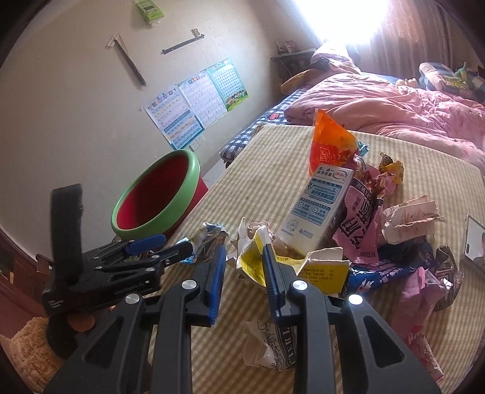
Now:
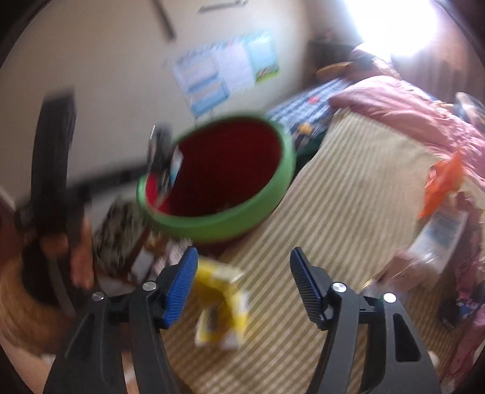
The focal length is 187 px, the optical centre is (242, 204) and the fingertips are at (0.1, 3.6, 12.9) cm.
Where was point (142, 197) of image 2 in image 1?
[115, 223]
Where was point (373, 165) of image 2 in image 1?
[271, 162]
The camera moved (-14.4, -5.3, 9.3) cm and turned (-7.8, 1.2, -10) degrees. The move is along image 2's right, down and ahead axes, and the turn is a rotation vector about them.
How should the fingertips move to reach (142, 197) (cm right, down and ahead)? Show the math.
In image 1: (115, 223)
Lens distortion: too large to triangulate
Estimated depth: about 24.3 cm
Right of the camera: about -14.5 cm
Down from the camera: about -1.0 cm
Offset = (right, down, depth) - fingertips = (-14.5, -1.0, 24.3) - (0.1, 3.6, 12.9) = (-14.6, -4.6, 11.4) cm
Between the fingers? no
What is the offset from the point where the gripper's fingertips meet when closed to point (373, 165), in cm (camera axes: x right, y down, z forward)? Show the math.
In image 1: (271, 162)
Lens distortion: too large to triangulate
Estimated depth: about 23.8 cm
Right of the camera: about 20.7 cm
Down from the camera: about -6.2 cm
Offset = (right, down, depth) - fingertips = (20.7, -6.2, 23.8) - (0.1, 3.6, 12.9) = (20.6, -9.8, 10.9) cm
Between the fingers? no
